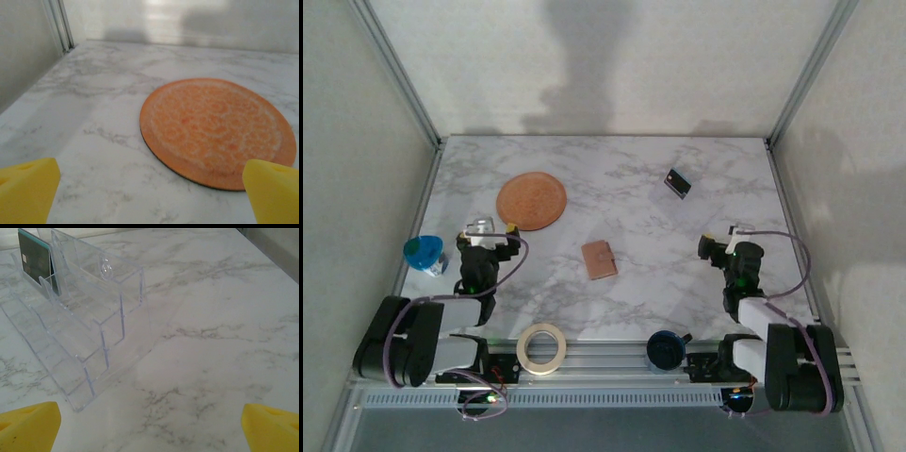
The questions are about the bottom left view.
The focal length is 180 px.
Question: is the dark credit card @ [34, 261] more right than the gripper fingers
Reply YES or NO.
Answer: NO

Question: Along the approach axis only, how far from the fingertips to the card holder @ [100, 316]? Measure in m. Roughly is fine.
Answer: About 0.17 m along the axis.

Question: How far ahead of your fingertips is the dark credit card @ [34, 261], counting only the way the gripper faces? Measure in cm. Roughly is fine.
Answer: Roughly 16 cm.

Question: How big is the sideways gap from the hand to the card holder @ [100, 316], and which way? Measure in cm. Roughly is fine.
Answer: 7 cm to the left, approximately.

